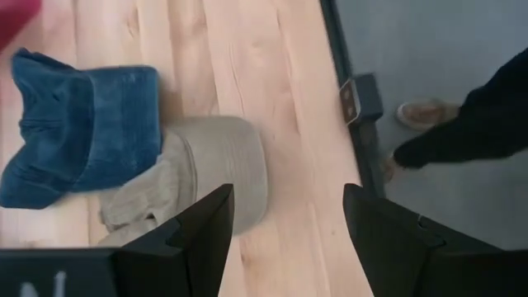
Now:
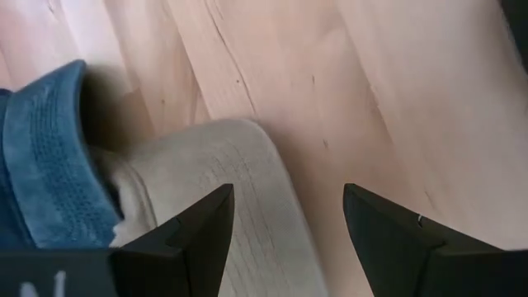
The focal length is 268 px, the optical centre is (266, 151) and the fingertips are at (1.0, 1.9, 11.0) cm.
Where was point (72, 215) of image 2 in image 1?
[130, 145]
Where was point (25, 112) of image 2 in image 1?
[116, 83]
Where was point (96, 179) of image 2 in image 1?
[158, 127]
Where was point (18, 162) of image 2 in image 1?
[105, 108]
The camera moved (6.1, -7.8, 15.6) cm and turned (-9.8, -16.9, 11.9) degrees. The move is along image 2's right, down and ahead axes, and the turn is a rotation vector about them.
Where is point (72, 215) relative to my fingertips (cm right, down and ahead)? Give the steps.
Same point in image 1: (130, 145)
Lens distortion: small
With the camera's turn undone = (130, 145) rotated by (9.8, 16.9, -11.9) degrees = (214, 120)
Parallax in x = 214 - 72 = 142 px
Pixels from centre = 214 - 266 = -52 px
Depth = (focal length * move right - pixels from centre * move ahead) / parallax = (268 * 6.1 - (-52) * 15.6) / 142 = (1634.8 - (-811.2)) / 142 = 2446 / 142 = 17.2 cm
Right of the camera ~ -12.6 cm
Down from the camera ~ 4.2 cm
Offset = (right, down, depth) - fingertips = (-12.6, 4.2, 17.2) - (1.0, 1.9, 11.0) = (-13.6, 2.3, 6.2) cm
Is that point where the fingertips would close? no
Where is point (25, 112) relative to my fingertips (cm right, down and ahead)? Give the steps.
Same point in image 1: (116, 83)
Lens distortion: small
With the camera's turn undone = (116, 83) rotated by (9.8, 16.9, -11.9) degrees = (189, 66)
Parallax in x = 189 - 25 = 164 px
Pixels from centre = 189 - 266 = -77 px
Depth = (focal length * move right - pixels from centre * move ahead) / parallax = (268 * 6.1 - (-77) * 15.6) / 164 = (1634.8 - (-1201.2)) / 164 = 2836 / 164 = 17.3 cm
Right of the camera ~ -15.8 cm
Down from the camera ~ -2.5 cm
Offset = (right, down, depth) - fingertips = (-15.8, -2.5, 17.3) - (1.0, 1.9, 11.0) = (-16.8, -4.4, 6.3) cm
Is that point where the fingertips would close? no
